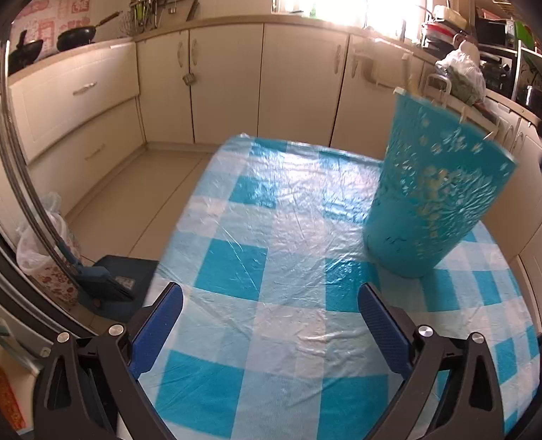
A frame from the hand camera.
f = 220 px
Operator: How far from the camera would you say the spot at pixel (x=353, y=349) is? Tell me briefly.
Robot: The camera is 5.4 inches from the spot at pixel (x=353, y=349).
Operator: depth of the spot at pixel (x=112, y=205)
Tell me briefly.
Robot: The camera is 32.9 inches from the spot at pixel (x=112, y=205).
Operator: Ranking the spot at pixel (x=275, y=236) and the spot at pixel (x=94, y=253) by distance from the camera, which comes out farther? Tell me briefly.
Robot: The spot at pixel (x=94, y=253), I'd say.
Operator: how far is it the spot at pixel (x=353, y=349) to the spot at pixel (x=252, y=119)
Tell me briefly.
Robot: My estimate is 41.5 inches.
